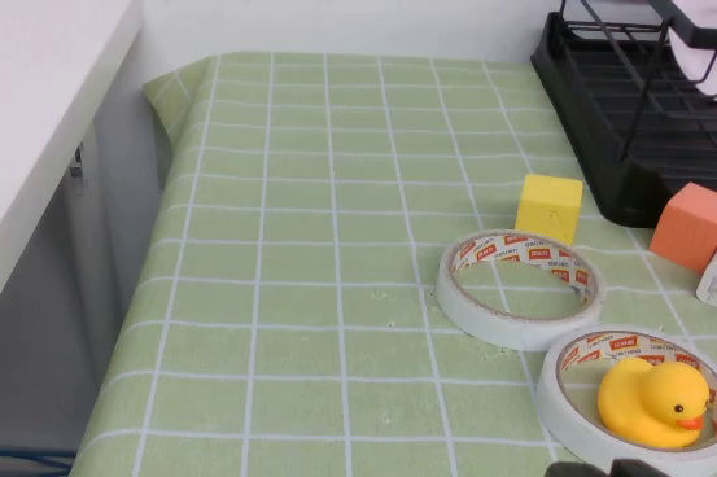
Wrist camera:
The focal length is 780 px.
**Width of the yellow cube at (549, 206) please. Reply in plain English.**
In reality, the yellow cube at (549, 206) is 1.4 inches wide.

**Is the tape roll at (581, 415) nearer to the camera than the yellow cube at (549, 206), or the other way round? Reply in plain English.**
Comparing how far the yellow cube at (549, 206) and the tape roll at (581, 415) are from the camera, the nearer is the tape roll.

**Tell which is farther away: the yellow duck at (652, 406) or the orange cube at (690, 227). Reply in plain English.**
Comparing how far the yellow duck at (652, 406) and the orange cube at (690, 227) are from the camera, the farther is the orange cube.

